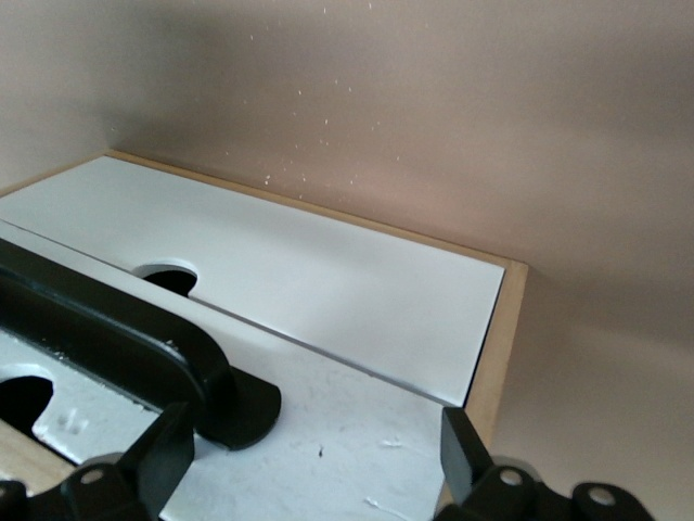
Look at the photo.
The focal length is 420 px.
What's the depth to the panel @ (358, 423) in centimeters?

15.8 centimeters

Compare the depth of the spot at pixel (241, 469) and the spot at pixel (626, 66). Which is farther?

The spot at pixel (626, 66)

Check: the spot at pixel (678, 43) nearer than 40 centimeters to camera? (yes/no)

Yes

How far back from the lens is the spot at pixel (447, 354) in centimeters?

18.4 centimeters

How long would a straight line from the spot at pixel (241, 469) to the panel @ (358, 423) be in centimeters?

4.4 centimeters

